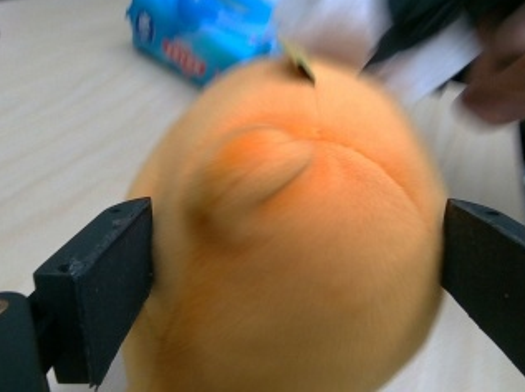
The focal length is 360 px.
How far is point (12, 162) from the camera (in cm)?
22.7
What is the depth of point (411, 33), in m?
0.123
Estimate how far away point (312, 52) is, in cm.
11.8
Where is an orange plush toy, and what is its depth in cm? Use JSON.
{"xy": [287, 179], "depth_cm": 7.7}
